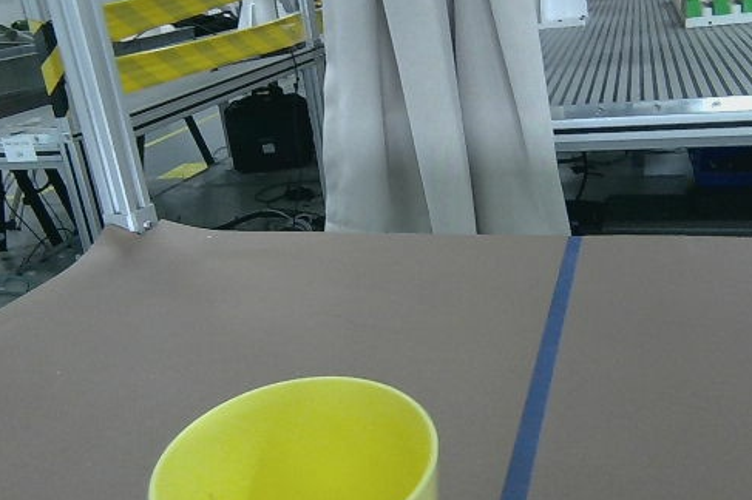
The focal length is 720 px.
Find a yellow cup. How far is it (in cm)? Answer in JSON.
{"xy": [309, 471], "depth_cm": 23.2}
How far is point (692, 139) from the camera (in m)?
1.055
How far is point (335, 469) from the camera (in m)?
0.232
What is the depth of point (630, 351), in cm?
38.3
